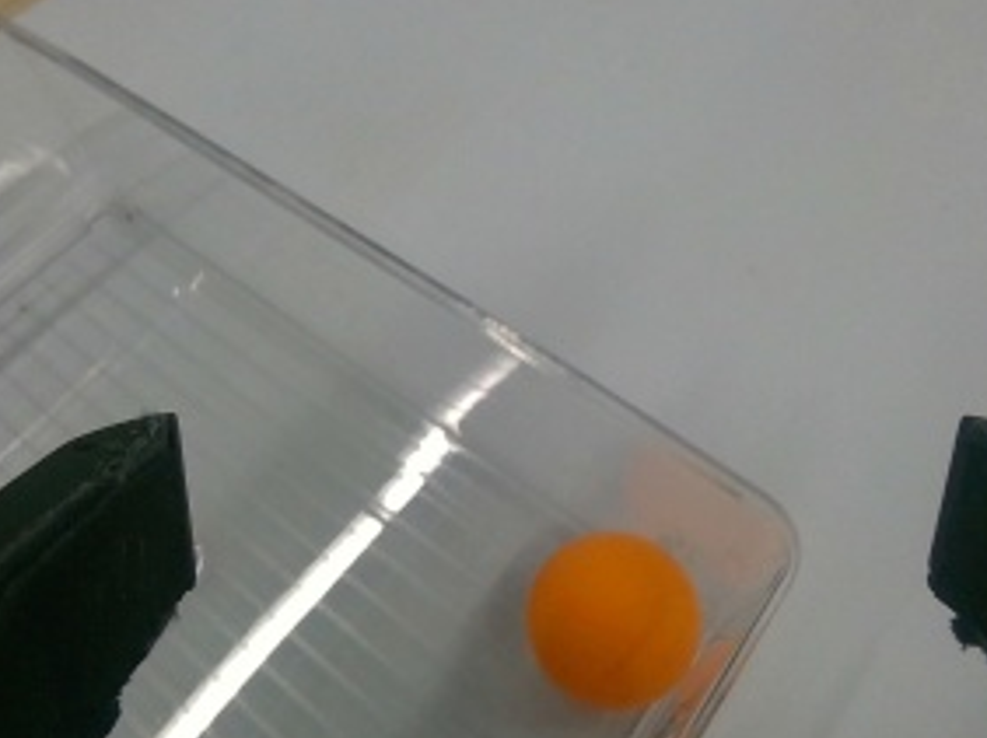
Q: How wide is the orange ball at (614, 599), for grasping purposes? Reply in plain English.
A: Edge to edge, the orange ball at (614, 599) spans 4.1 centimeters.
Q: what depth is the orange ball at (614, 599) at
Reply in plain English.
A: The orange ball at (614, 599) is at a depth of 18.1 centimeters.
